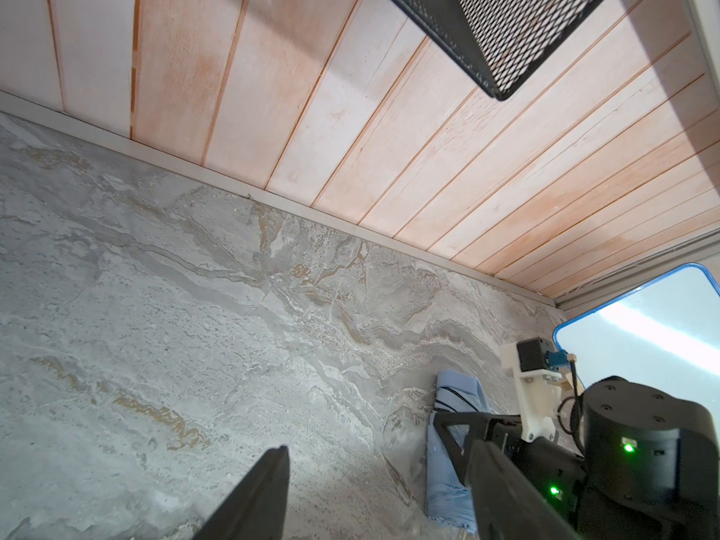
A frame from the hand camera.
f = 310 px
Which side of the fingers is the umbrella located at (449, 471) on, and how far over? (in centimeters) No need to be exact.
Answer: Around 7 centimeters right.
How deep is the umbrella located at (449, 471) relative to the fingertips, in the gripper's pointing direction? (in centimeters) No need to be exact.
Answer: About 14 centimeters along the axis.
